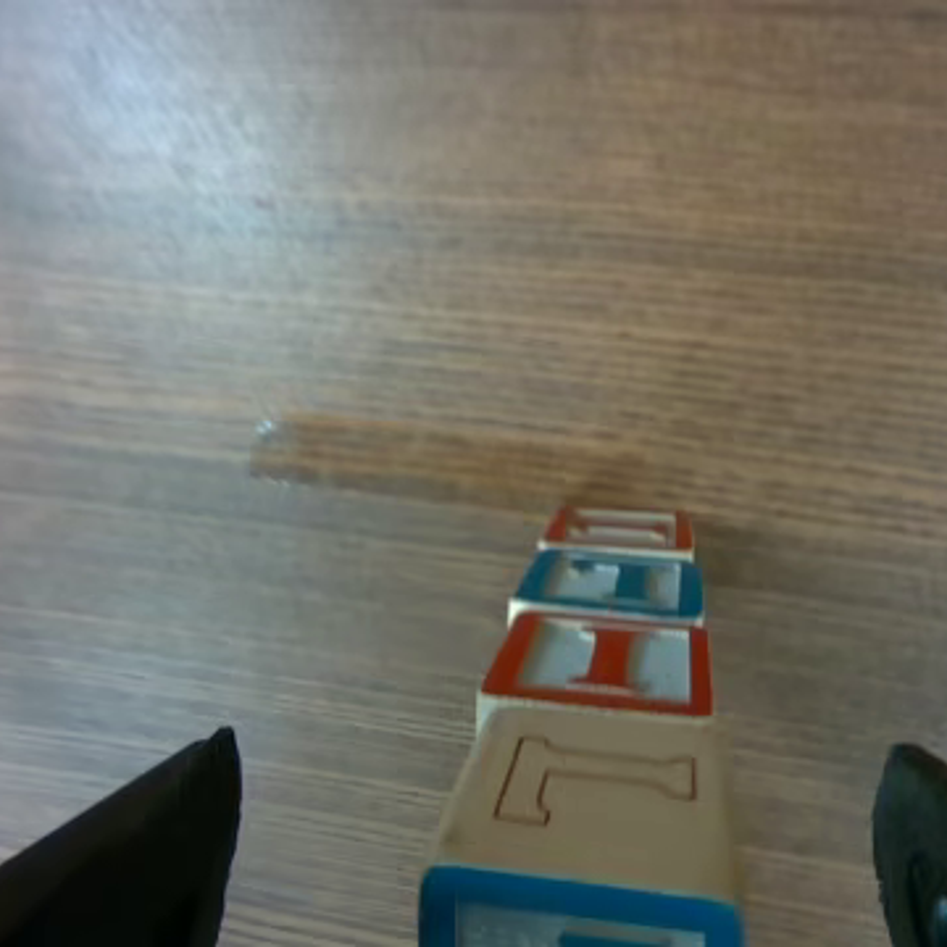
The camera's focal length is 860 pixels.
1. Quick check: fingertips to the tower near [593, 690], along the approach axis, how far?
Still 0.016 metres.
